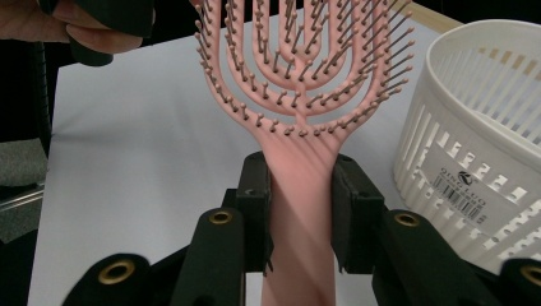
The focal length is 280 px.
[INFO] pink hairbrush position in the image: (300, 185)
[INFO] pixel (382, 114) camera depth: 0.283m
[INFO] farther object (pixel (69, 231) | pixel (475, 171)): Pixel (69, 231)
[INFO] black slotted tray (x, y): No black slotted tray in this image
